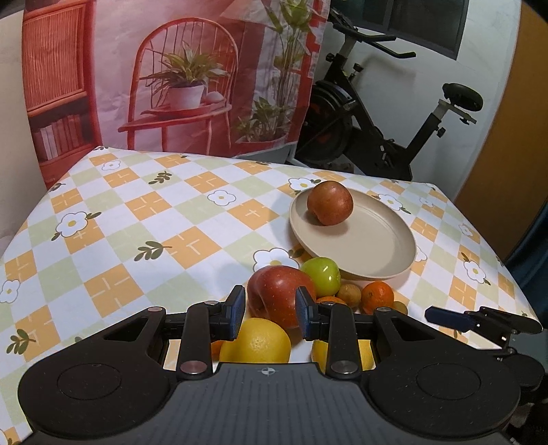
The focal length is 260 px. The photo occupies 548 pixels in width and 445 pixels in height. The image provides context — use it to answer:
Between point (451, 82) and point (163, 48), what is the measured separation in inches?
53.47

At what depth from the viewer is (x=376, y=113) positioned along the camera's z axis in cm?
132.8

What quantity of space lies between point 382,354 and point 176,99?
2.941 feet

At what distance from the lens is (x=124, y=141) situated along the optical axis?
0.691 meters

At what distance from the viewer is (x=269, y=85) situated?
99.4 centimetres

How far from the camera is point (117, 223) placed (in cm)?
31.2

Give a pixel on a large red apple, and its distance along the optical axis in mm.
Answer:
(279, 294), 207 mm

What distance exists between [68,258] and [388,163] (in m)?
1.329

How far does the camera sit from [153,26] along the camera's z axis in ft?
1.661

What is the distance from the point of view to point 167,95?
707 millimetres

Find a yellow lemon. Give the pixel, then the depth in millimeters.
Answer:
(255, 341), 175 millimeters

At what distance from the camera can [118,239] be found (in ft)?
0.952

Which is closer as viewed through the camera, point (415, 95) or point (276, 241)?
point (276, 241)

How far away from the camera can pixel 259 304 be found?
0.223 m

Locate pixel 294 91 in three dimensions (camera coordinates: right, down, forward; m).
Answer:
(0.126, -0.684, 1.118)

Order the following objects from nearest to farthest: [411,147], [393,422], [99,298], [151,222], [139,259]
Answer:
[393,422] → [99,298] → [139,259] → [151,222] → [411,147]

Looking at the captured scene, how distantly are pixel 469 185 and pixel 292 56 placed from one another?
912 mm

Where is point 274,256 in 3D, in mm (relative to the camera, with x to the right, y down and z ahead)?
(7, 31, 315)

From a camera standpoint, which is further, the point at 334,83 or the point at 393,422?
the point at 334,83
